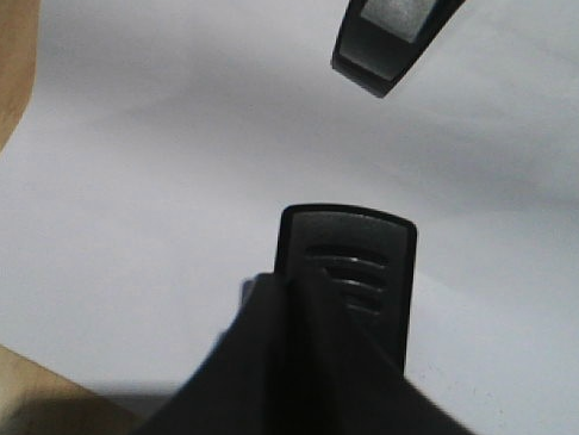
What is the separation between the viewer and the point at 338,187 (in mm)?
227

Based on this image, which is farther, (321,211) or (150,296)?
(150,296)

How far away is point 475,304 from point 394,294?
89mm

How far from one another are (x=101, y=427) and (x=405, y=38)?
0.511ft

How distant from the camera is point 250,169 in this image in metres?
0.23

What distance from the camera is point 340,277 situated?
0.13 metres

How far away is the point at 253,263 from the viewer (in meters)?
0.22

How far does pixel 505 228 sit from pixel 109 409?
153 mm

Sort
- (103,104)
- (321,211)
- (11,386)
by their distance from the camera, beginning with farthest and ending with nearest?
(103,104) → (11,386) → (321,211)

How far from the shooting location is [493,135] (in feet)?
0.78

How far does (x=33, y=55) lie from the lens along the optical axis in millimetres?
241

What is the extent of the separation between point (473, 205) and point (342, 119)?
0.06 meters

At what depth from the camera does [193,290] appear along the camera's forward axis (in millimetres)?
211

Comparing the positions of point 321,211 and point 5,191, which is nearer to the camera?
point 321,211

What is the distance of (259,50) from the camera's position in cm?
24.8

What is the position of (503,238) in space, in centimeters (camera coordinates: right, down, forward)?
(7.9, 0.8, 22.2)

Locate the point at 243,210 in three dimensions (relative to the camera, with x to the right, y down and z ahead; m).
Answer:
(-0.017, -0.003, 0.223)

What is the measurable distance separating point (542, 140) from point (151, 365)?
0.17 metres

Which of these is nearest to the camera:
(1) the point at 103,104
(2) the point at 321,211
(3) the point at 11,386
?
(2) the point at 321,211

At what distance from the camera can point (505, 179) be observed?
0.23 meters

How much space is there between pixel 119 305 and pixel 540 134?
0.574 ft

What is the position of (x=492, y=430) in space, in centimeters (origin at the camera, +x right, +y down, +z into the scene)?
(6.5, 6.8, 19.9)

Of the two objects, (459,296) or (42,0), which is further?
(42,0)
